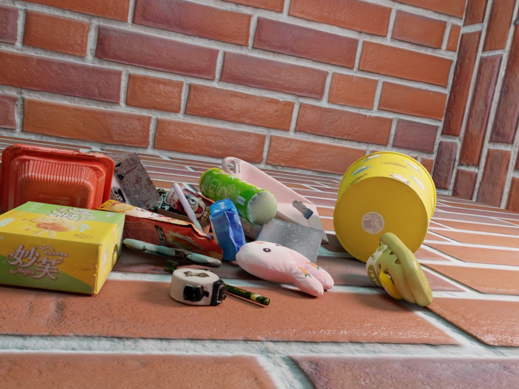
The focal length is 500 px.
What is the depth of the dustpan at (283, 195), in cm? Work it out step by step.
Edges: (221, 164), (323, 228)
True size: about 28.8 cm
Size in pixels = sqrt((323 - 221)^2 + (228 - 164)^2) = 120 px
Distance from the camera = focal length * true size / size in pixels = 500 * 28.8 / 120 = 120.0 cm
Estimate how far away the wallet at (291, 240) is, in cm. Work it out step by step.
Edges: (261, 226), (319, 249)
True size: about 11.6 cm
Size in pixels = sqrt((319 - 261)^2 + (249 - 226)^2) = 62 px
Distance from the camera = focal length * true size / size in pixels = 500 * 11.6 / 62 = 93.5 cm
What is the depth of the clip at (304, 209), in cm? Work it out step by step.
Edges: (293, 200), (311, 216)
True size: about 5.5 cm
Size in pixels = sqrt((311 - 293)^2 + (216 - 200)^2) = 24 px
Distance from the camera = focal length * true size / size in pixels = 500 * 5.5 / 24 = 114.6 cm
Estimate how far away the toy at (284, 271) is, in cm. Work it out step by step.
Edges: (236, 253), (334, 285)
True size: about 16.4 cm
Size in pixels = sqrt((334 - 236)^2 + (285 - 253)^2) = 103 px
Distance from the camera = focal length * true size / size in pixels = 500 * 16.4 / 103 = 79.6 cm
